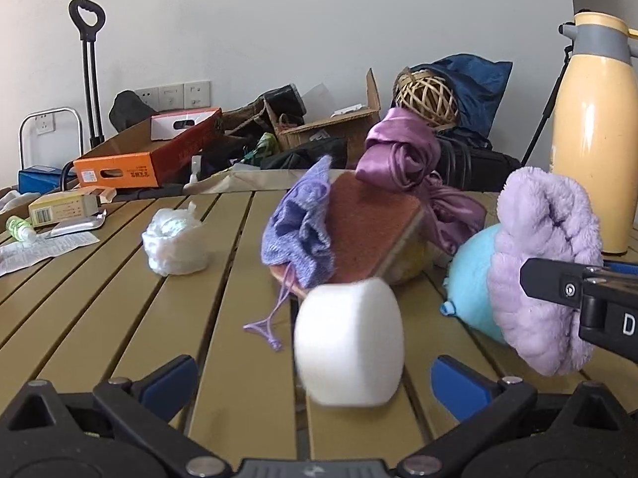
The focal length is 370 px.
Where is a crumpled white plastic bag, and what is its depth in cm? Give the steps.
Location: (175, 246)
Opposite edges: (168, 208), (183, 275)
Span in pixels = sqrt((183 - 168)^2 + (275 - 208)^2) = 69 px
True span: about 6.2 cm
Distance = focal length * true span / span in pixels = 370 * 6.2 / 69 = 33.2 cm
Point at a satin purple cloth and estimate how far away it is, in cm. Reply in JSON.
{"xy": [402, 152], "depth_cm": 23.4}
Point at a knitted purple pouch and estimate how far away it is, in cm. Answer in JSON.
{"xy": [300, 229], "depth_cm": 21.0}
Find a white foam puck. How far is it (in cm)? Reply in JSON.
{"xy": [349, 340], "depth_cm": 15.8}
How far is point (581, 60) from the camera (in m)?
0.323
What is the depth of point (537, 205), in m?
0.140
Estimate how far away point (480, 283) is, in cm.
23.4
